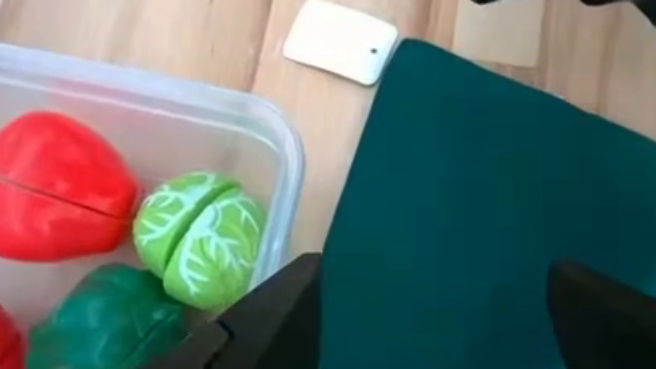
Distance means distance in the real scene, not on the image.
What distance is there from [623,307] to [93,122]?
23.8 cm

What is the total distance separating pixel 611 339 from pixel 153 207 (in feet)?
0.54

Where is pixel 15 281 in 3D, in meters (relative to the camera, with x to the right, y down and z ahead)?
(-0.139, 0.044, 0.248)

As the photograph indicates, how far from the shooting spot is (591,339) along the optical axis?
0.283 feet

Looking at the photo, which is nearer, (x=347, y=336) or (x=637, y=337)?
(x=637, y=337)

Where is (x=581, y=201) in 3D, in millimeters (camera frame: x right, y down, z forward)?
(112, 7, 221)

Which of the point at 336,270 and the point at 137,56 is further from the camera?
the point at 137,56

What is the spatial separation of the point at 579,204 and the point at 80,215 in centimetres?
20.4

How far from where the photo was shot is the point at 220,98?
18.3 centimetres

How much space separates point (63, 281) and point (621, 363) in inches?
9.25

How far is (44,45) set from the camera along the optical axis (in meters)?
0.28

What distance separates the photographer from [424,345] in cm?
21.4

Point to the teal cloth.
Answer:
[547,267]

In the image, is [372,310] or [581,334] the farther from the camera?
[372,310]

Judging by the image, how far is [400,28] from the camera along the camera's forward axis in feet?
0.85

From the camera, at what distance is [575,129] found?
0.23 meters

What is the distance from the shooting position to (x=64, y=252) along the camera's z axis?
21.1 cm

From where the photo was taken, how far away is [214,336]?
0.07 meters
